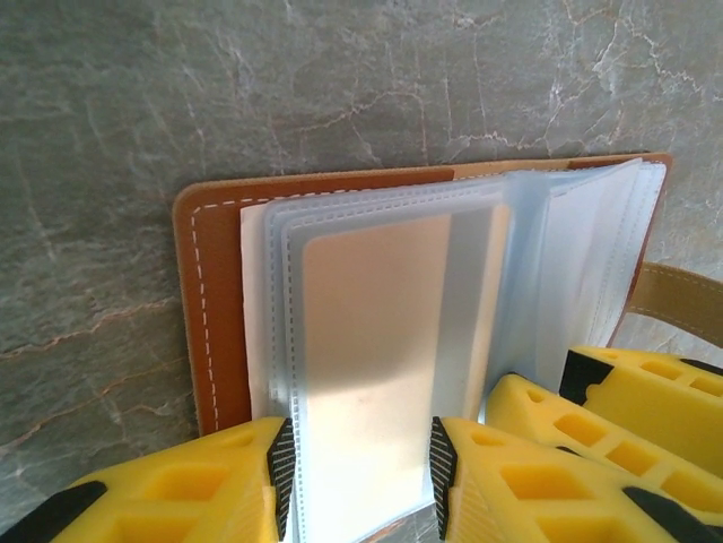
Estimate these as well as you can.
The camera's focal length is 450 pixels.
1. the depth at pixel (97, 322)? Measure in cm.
About 7.3 cm.
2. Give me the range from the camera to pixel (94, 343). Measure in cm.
About 7.4 cm.
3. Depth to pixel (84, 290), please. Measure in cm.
About 7.0 cm.
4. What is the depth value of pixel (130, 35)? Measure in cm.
About 6.1 cm.
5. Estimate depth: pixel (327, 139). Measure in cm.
About 8.3 cm.
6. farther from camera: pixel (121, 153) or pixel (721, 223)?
Pixel (721, 223).
